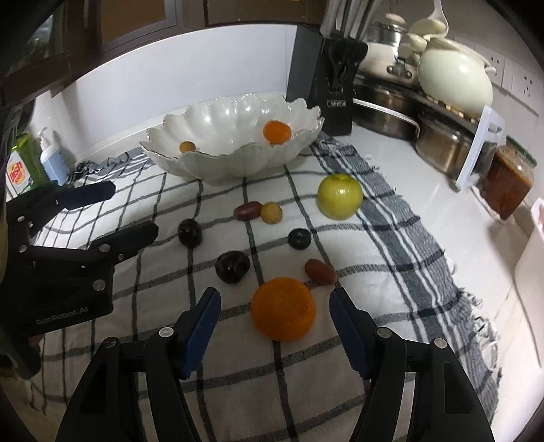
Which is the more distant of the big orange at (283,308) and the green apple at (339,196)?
The green apple is more distant.
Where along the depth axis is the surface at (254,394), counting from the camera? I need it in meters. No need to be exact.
Looks like 0.11 m.
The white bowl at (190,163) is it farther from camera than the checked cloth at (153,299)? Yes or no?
Yes
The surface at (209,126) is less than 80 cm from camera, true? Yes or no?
Yes
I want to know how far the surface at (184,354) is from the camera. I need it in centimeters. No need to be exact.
That's 6 cm.
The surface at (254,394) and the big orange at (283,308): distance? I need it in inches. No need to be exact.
Approximately 3 in.
